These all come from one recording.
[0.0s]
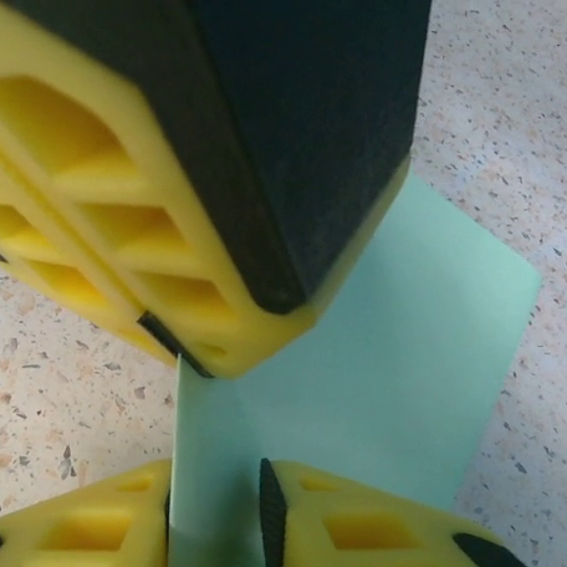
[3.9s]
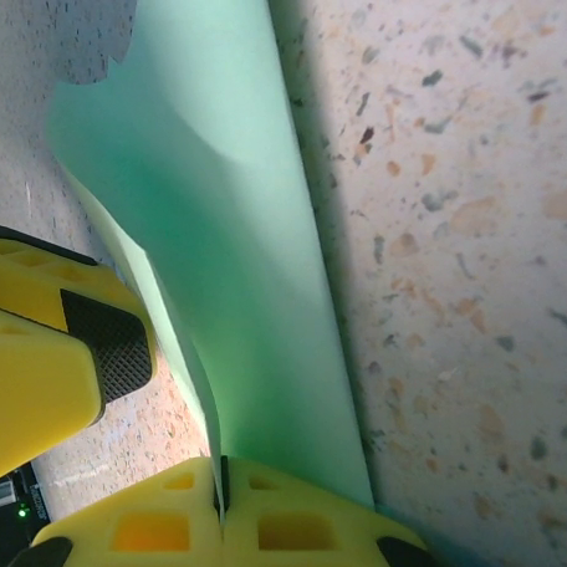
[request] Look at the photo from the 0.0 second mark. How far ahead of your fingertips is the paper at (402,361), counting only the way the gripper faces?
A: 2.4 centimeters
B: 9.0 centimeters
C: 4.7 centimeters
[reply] C
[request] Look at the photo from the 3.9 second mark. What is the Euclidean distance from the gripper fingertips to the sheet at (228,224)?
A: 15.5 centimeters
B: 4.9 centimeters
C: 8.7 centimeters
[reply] B
